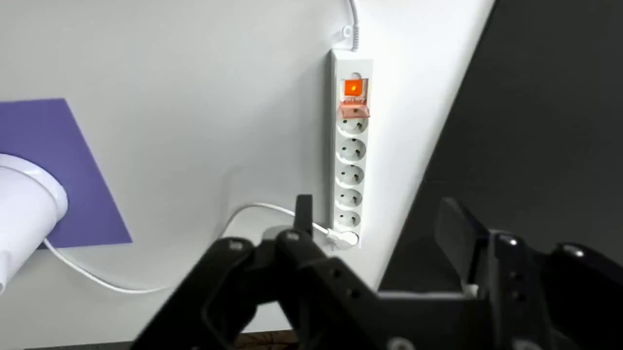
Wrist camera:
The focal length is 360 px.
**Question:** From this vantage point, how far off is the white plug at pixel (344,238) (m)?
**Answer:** 0.570 meters

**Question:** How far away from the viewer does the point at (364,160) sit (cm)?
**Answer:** 48.6 centimeters

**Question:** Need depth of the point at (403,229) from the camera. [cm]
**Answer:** 63.1 centimeters

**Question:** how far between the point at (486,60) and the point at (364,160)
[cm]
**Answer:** 19.8 centimeters

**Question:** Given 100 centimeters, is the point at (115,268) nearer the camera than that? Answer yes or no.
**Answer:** yes

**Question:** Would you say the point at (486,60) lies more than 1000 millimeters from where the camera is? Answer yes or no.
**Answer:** no

